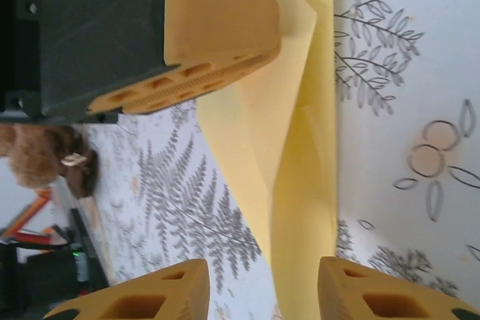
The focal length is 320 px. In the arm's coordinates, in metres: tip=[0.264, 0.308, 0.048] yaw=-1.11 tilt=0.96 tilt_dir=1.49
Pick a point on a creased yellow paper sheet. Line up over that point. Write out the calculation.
Creased yellow paper sheet: at (267, 125)
Where the gripper would land: (333, 251)
Offset right in the picture ≈ -0.032 m
Offset up in the picture ≈ 0.046 m
Picture right, in the arm's axes = (cos(yaw), sin(yaw)) = (cos(-1.11), sin(-1.11)) = (0.445, -0.896)
Picture up, in the arm's axes = (-sin(yaw), cos(yaw)) = (0.896, 0.445)
Move = offset right × picture right + offset up × picture up = -0.032 × (0.445, -0.896) + 0.046 × (0.896, 0.445) = (0.027, 0.049) m
Goal = tip + move = (0.264, 0.308) + (0.027, 0.049) = (0.291, 0.357) m
Length of the move = √(0.027² + 0.049²) = 0.056 m
Already lined up (within 0.02 m)? 0.056 ≥ 0.02, so no
